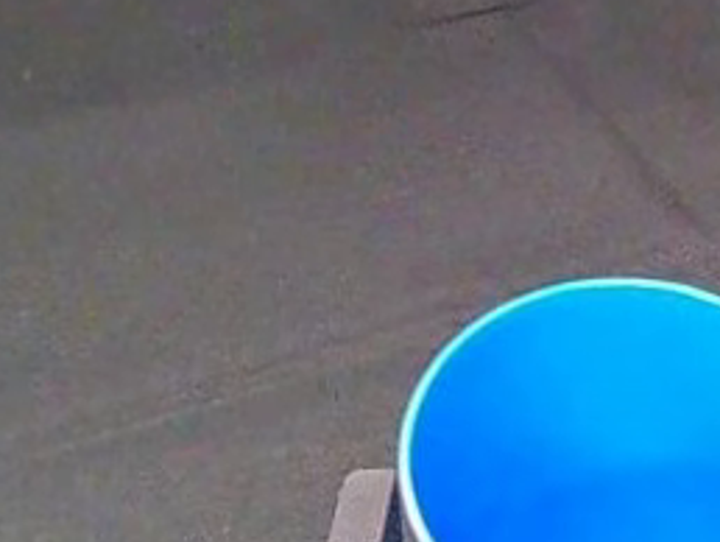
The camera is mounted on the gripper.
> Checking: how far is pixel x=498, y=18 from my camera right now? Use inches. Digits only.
15.4
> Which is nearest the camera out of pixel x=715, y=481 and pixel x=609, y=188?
pixel x=715, y=481
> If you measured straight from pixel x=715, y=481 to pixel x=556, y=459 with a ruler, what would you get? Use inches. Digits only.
1.1
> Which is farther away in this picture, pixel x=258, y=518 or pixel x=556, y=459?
pixel x=258, y=518
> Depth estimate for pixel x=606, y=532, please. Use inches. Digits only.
7.7
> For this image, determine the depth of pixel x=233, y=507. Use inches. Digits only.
10.1
